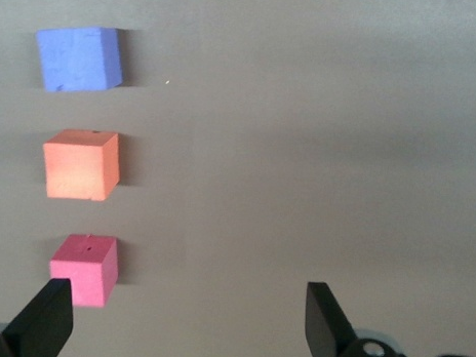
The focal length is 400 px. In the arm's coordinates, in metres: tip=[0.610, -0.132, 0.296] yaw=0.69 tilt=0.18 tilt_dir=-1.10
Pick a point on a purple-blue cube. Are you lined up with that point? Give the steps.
Purple-blue cube: pixel (80, 57)
Where the gripper would land: (215, 140)
Offset right in the image ~ -0.126 m
Offset up in the image ~ 0.096 m
Image right, in the arm's axes = (cos(yaw), sin(yaw)) = (cos(0.69), sin(0.69)) = (0.771, 0.637)
Image up, in the arm's axes = (-sin(yaw), cos(yaw)) = (-0.637, 0.771)
Move = offset right * image right + offset up * image up = -0.126 * (0.771, 0.637) + 0.096 * (-0.637, 0.771) = (-0.158, -0.006) m
Target = tip + move = (0.610, -0.132) + (-0.158, -0.006) = (0.452, -0.138) m
Length of the move = sqrt((-0.158)**2 + (-0.006)**2) = 0.158 m
Lined up (within 0.02 m)? 0.158 >= 0.02, so no
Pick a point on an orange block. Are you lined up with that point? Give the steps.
Orange block: pixel (82, 169)
Where the gripper would land: (215, 140)
Offset right in the image ~ -0.136 m
Offset up in the image ~ -0.017 m
Image right, in the arm's axes = (cos(yaw), sin(yaw)) = (cos(0.69), sin(0.69)) = (0.771, 0.637)
Image up, in the arm's axes = (-sin(yaw), cos(yaw)) = (-0.637, 0.771)
Move = offset right * image right + offset up * image up = -0.136 * (0.771, 0.637) + (-0.017) * (-0.637, 0.771) = (-0.094, -0.100) m
Target = tip + move = (0.610, -0.132) + (-0.094, -0.100) = (0.516, -0.232) m
Length of the move = sqrt((-0.094)**2 + (-0.100)**2) = 0.137 m
Lined up (within 0.02 m)? 0.137 >= 0.02, so no
